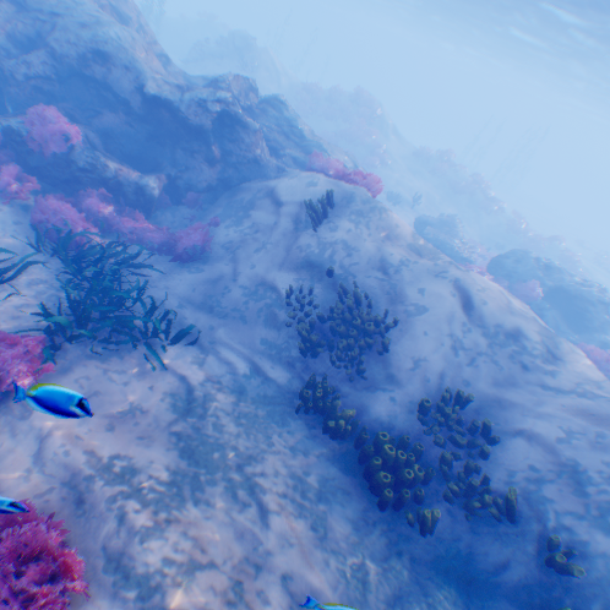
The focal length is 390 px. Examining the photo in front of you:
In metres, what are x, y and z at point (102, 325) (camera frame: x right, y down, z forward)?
(-3.99, 0.38, 7.49)

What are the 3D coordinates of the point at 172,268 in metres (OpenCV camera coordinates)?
(-3.61, -1.00, 10.32)

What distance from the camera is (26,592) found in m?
3.77

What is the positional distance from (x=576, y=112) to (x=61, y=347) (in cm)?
7865

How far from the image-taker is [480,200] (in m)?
30.1

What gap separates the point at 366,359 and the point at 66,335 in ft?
19.8

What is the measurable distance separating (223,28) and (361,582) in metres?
45.8

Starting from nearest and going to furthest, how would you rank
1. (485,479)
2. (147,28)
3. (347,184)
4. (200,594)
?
(200,594), (485,479), (347,184), (147,28)

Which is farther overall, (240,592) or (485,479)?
(485,479)

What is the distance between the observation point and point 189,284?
9898mm

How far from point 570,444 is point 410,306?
148 inches

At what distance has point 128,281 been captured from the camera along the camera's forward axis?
9363 mm

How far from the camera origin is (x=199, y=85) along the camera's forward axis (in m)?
16.0

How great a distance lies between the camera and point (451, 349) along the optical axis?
864cm

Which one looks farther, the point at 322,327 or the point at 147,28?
the point at 147,28

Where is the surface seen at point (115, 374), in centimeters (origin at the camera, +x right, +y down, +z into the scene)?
(-348, 125, 708)

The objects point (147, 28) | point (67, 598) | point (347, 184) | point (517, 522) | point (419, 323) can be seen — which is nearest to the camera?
point (67, 598)

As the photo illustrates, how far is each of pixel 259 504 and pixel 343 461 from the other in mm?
1913

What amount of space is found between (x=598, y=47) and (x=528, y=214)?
2017 centimetres

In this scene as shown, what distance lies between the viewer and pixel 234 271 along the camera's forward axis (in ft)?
33.6

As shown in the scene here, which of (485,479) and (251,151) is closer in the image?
(485,479)

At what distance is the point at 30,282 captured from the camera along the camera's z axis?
25.9 feet

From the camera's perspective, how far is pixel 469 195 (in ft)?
97.8
